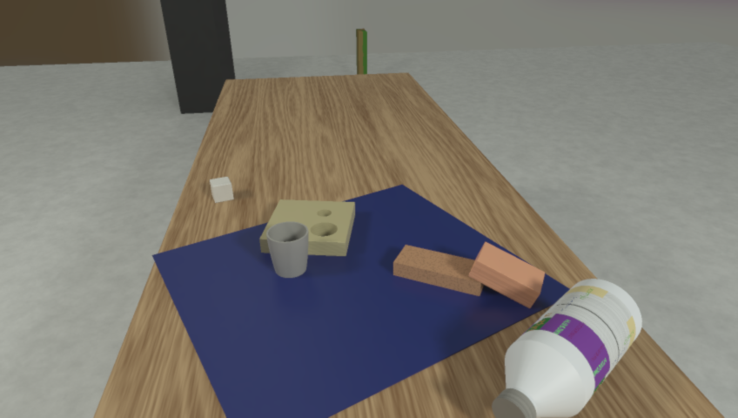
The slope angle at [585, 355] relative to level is 39 degrees.
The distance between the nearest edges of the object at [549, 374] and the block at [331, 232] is 25 centimetres.
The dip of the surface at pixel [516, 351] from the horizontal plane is 57 degrees.
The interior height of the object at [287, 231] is 5 centimetres.
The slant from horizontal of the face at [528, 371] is 35 degrees.
